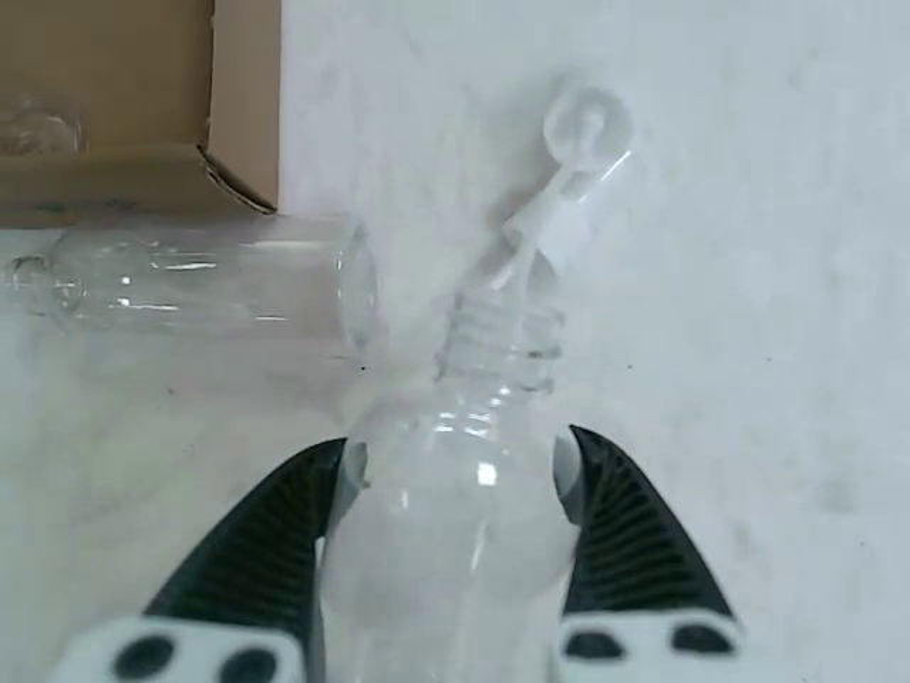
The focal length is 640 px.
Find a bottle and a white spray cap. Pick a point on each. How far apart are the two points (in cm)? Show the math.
Bottle: pixel (270, 278), depth: about 21.1 cm
White spray cap: pixel (589, 121), depth: about 20.3 cm
Gap across the image: about 11.4 cm
Depth gap = 21.1 - 20.3 = 0.8 cm
Total distance = sqrt(gap across the image^2 + depth gap^2) = sqrt(11.4^2 + 0.8^2) = 11.4 cm
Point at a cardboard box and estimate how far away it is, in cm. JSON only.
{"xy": [168, 81], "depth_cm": 21.8}
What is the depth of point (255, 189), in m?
0.194
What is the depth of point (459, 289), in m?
0.204
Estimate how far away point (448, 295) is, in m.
0.204
